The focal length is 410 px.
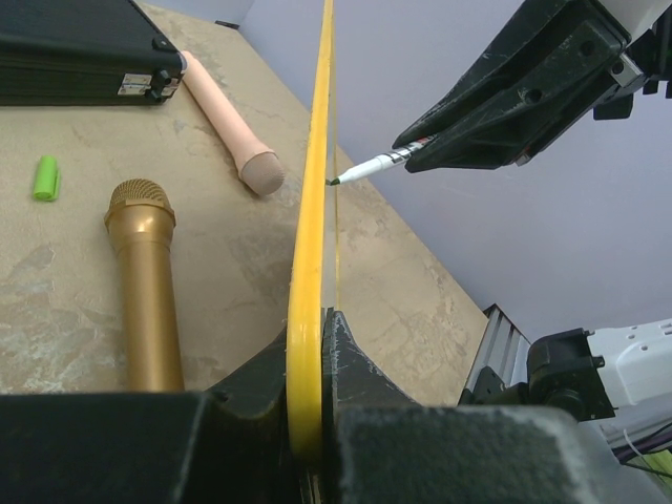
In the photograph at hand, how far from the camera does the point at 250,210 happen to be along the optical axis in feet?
1.484

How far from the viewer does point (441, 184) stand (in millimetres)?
714

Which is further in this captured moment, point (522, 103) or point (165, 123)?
point (165, 123)

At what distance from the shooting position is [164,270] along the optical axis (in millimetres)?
294

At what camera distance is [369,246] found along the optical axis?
1.900ft

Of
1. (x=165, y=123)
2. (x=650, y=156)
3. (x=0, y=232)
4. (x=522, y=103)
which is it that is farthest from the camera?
(x=650, y=156)

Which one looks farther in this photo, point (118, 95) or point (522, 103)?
point (118, 95)

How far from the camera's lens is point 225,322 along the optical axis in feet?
1.106

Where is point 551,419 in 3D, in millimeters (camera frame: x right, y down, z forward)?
(20, 16, 39)

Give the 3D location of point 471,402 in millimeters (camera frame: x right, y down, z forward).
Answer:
(156, 178, 492)

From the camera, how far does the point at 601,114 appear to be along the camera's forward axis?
1.053 ft

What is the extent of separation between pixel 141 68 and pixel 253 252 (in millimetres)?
209

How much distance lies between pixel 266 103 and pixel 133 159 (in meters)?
0.315

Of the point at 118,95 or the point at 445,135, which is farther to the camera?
the point at 118,95

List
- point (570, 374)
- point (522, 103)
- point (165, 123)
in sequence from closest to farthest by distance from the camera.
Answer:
point (522, 103) → point (570, 374) → point (165, 123)

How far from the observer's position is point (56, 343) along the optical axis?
0.808 ft

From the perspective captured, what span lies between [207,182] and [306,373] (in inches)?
15.52

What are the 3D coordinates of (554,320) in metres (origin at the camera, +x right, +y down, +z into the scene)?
(0.362, 0.112, 0.694)

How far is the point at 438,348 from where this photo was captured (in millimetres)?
532

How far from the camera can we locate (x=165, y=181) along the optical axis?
0.393m

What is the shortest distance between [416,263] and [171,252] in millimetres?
396

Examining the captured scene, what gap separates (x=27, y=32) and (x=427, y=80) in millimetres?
547

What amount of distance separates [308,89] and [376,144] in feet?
0.569
